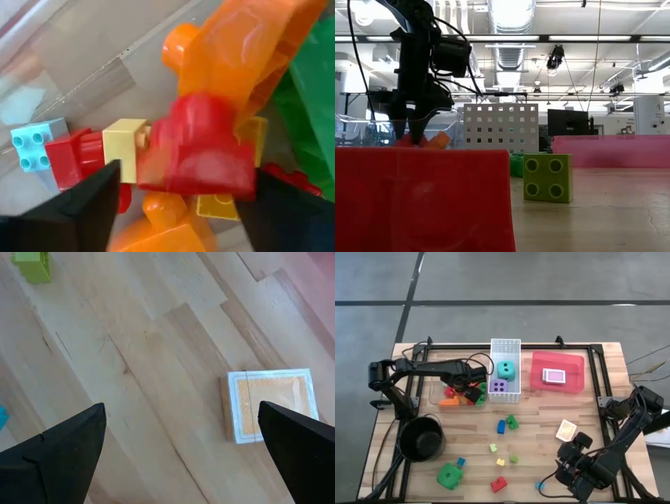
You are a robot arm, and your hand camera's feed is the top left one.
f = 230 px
* **the green brick at pixel (331, 105) range from camera (cm):** 11.0
* **depth reading for the yellow brick at pixel (126, 141) (cm):** 12.9
* **true distance the yellow brick at pixel (126, 141) to the green brick at pixel (331, 105) (cm):** 10.4
* **nearer the camera, the red brick at pixel (199, 147) or the light blue brick at pixel (35, 143):** red brick
